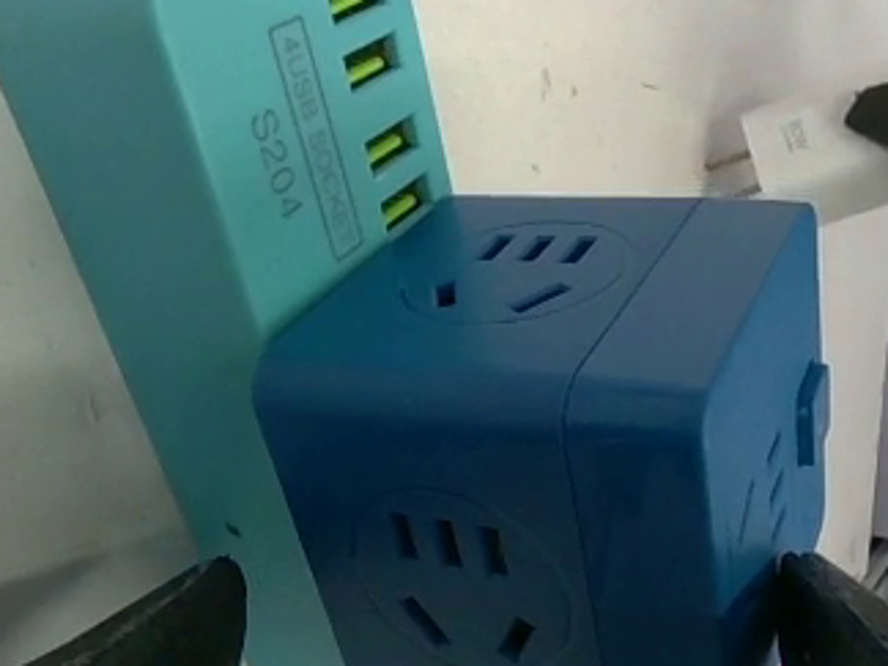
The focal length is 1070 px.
**Question:** In the camera image, which way does the gripper travel when it goes straight from the teal power strip over to the dark blue cube adapter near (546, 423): left or right?
**Answer:** right

**Question:** If a laser pointer held at the teal power strip put its dot on the dark blue cube adapter, in which direction across the image was it shining, right or left?
**Answer:** right

**Question:** Scanning the photo bottom row first and moving up, which gets encountered later, the teal power strip or the dark blue cube adapter?
**Answer:** the teal power strip

**Question:** Trimming the image from the bottom edge upward, which of the teal power strip or the dark blue cube adapter stays visible longer?
**Answer:** the teal power strip

